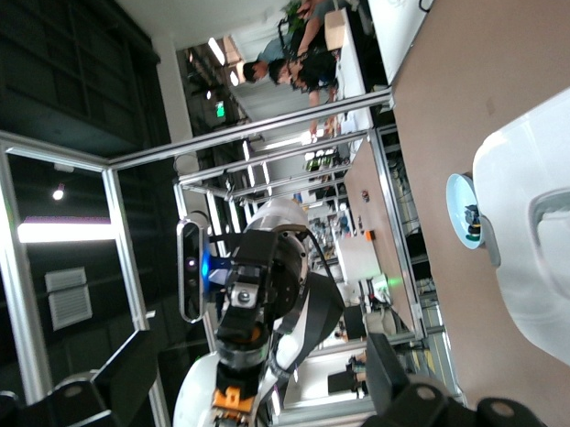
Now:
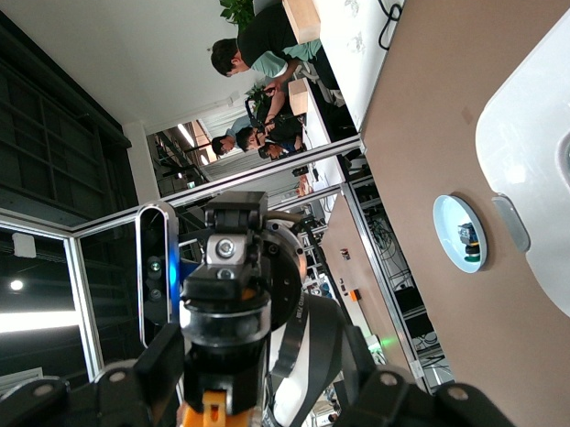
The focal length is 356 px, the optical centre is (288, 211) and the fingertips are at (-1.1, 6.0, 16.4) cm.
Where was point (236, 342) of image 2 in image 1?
[246, 365]
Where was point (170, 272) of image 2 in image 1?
[203, 267]
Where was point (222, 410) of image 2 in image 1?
[237, 397]
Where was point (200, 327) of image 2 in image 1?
[225, 353]
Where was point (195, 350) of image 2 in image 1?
[222, 363]
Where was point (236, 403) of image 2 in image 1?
[245, 394]
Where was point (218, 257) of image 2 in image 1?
[239, 301]
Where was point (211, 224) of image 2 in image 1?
[235, 271]
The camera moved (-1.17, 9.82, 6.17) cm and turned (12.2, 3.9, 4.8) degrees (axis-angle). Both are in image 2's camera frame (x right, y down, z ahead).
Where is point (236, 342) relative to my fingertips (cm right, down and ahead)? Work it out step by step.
In image 1: (246, 365)
Lens distortion: small
With the camera's turn undone = (246, 365) rotated by (-12.2, -3.9, -4.8) degrees = (232, 473)
Parallax in y = 473 − 342 = 131 px
Pixels from centre = 473 − 211 = 262 px
Depth = (focal length × move down − pixels from centre × move ahead) ÷ parallax = (356 × 9.82 − 262 × 6.17) ÷ 131 = (3495.92 − 1616.54) ÷ 131 = 1879.38 ÷ 131 = 14.3 cm
Right of the camera = (x − centre x) × depth ÷ focal length = (236 − 288) × 14.3 ÷ 356 = -2.1 cm
Down from the camera = (y − centre y) × depth ÷ focal length = (342 − 211) × 14.3 ÷ 356 = 5.3 cm
From the fingertips = (right, down, depth) − fingertips = (-2.1, 5.3, 14.3) − (-1.1, 6.0, 16.4) = (-1.0, -0.7, -2.1) cm
Is that point where the fingertips would close? yes
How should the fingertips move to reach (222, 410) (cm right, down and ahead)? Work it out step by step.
In image 1: (237, 397)
Lens distortion: small
With the camera's turn undone = (237, 397) rotated by (-12.2, -3.9, -4.8) degrees = (224, 516)
Parallax in y = 516 − 410 = 106 px
Pixels from centre = 516 − 211 = 305 px
Depth = (focal length × move down − pixels from centre × move ahead) ÷ parallax = (356 × 9.82 − 305 × 6.17) ÷ 106 = (3495.92 − 1881.85) ÷ 106 = 1614.07 ÷ 106 = 15.2 cm
Right of the camera = (x − centre x) × depth ÷ focal length = (222 − 288) × 15.2 ÷ 356 = -2.8 cm
Down from the camera = (y − centre y) × depth ÷ focal length = (410 − 211) × 15.2 ÷ 356 = 8.5 cm
From the fingertips = (right, down, depth) − fingertips = (-2.8, 8.5, 15.2) − (-1.1, 6.0, 16.4) = (-1.7, 2.5, -1.2) cm
Is that point where the fingertips would close? no
